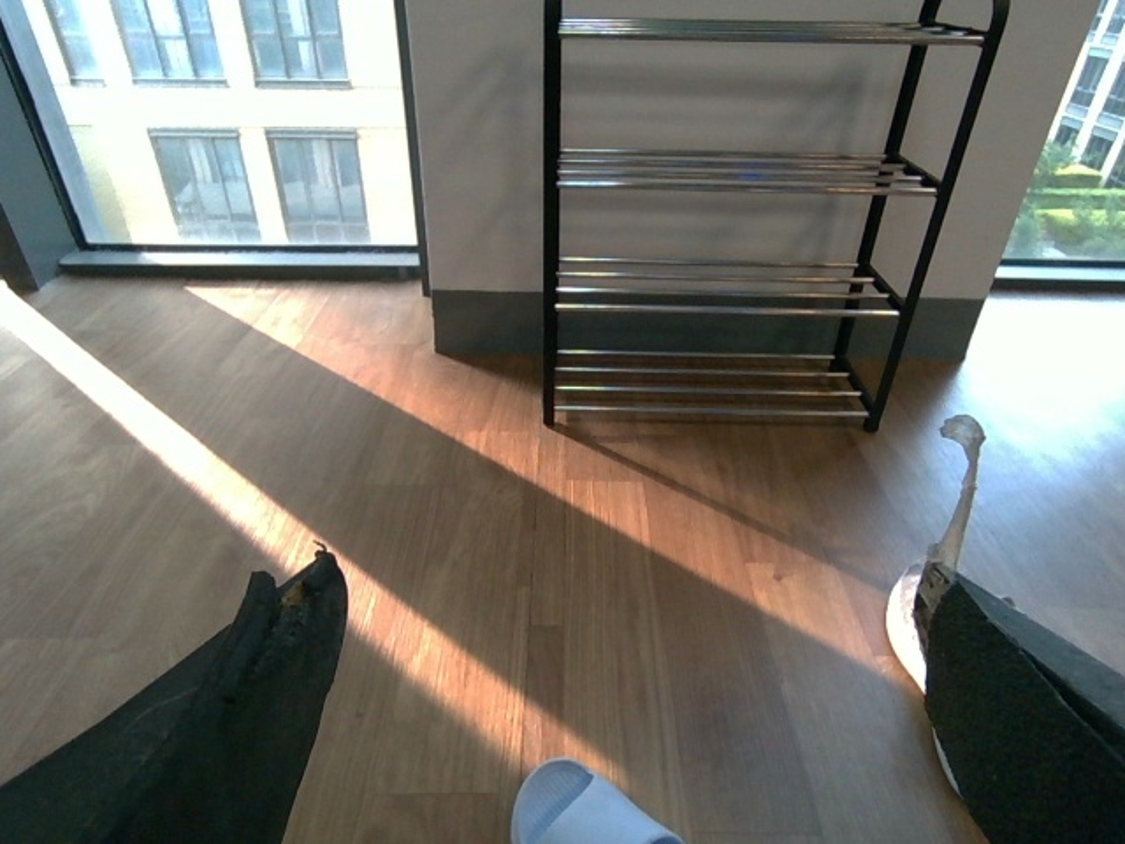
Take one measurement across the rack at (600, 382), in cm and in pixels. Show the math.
Actual span ~ 51.3 cm
Edge pixels: (544, 215), (944, 215)
Span in the image = 944 - 544 = 400 px
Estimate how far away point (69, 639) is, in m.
0.708
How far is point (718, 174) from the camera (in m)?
1.027
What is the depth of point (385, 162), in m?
1.534
